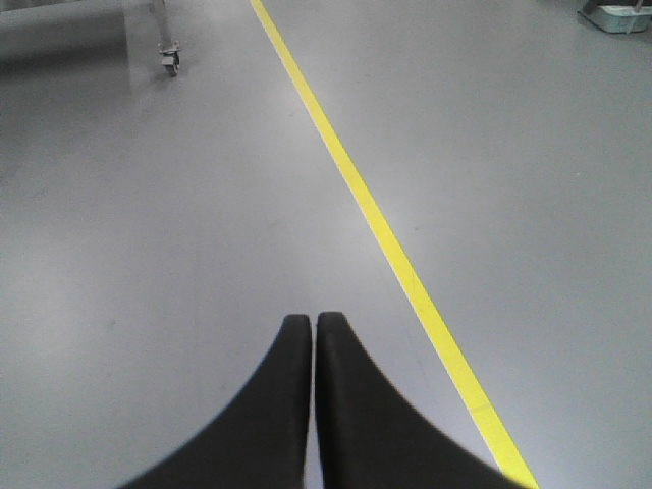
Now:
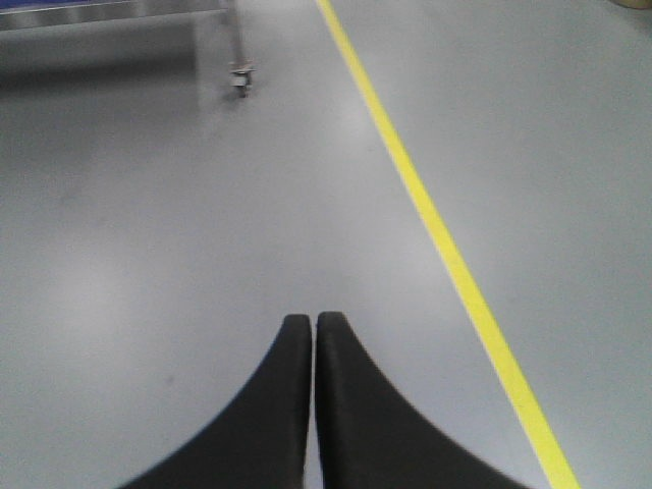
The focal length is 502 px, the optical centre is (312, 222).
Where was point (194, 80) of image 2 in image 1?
[124, 62]
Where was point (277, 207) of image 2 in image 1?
[207, 170]
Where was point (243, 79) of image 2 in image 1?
[172, 59]
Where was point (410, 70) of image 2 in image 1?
[329, 46]
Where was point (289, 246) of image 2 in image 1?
[219, 201]
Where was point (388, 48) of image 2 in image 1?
[310, 27]
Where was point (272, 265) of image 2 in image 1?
[203, 219]
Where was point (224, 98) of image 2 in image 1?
[155, 78]
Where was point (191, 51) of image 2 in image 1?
[121, 37]
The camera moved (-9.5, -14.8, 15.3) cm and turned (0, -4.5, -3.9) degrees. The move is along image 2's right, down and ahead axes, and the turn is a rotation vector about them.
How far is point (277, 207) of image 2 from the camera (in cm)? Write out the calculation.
In image 1: (207, 170)
Lens distortion: small
Corrected for the turn = (207, 170) rotated by (0, 4.5, 3.9) degrees = (251, 165)
Disparity in y = 165 − 207 = -42 px
Pixels from centre = 165 − 222 = -57 px
Depth = (focal length × move down − pixels from centre × move ahead) ÷ disparity = (502 × (-14.8) − (-57) × 15.3) ÷ (-42) = (-7429.6 − (-872.1)) ÷ (-42) = -6557.5 ÷ (-42) = 156.1 cm
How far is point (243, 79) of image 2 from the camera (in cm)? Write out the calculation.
In image 1: (172, 59)
Lens distortion: small
Corrected for the turn = (172, 59) rotated by (0, 4.5, 3.9) degrees = (225, 54)
Disparity in y = 54 − 79 = -25 px
Pixels from centre = 54 − 222 = -168 px
Depth = (focal length × move down − pixels from centre × move ahead) ÷ disparity = (502 × (-14.8) − (-168) × 15.3) ÷ (-25) = (-7429.6 − (-2570.4)) ÷ (-25) = -4859.2 ÷ (-25) = 194.4 cm
